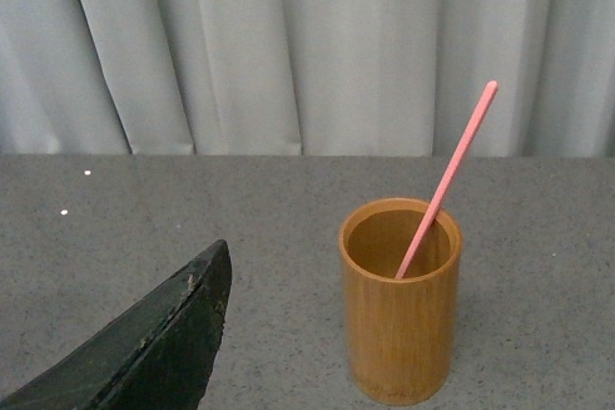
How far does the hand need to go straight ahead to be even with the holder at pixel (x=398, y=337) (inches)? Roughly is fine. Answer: About 5 in, forward only.
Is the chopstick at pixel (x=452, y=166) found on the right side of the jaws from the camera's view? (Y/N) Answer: Y.
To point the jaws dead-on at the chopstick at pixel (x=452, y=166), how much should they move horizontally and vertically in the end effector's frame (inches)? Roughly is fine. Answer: Go 1 in to the right and 4 in down.
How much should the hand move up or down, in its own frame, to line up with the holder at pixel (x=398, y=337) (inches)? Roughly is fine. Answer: The up/down move of the end effector in its own frame that lines it up with the holder at pixel (x=398, y=337) is 8 in down.
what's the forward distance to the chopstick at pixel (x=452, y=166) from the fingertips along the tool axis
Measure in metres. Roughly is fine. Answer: 0.21 m more.
